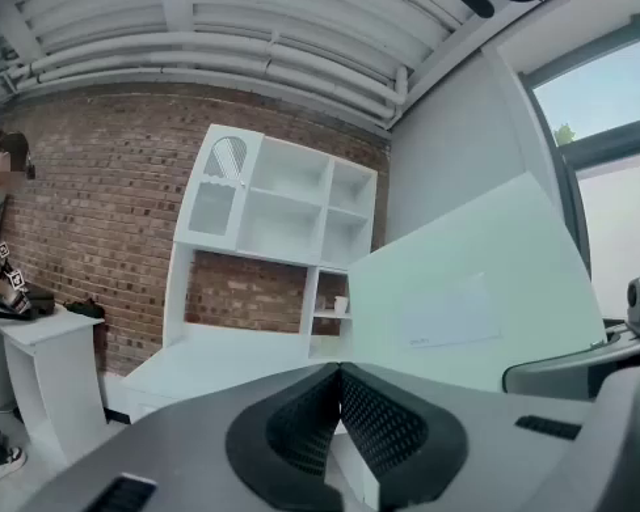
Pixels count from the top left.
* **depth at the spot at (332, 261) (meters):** 1.29
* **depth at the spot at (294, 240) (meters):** 1.23
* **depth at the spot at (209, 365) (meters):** 0.80
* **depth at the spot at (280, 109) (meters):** 1.36
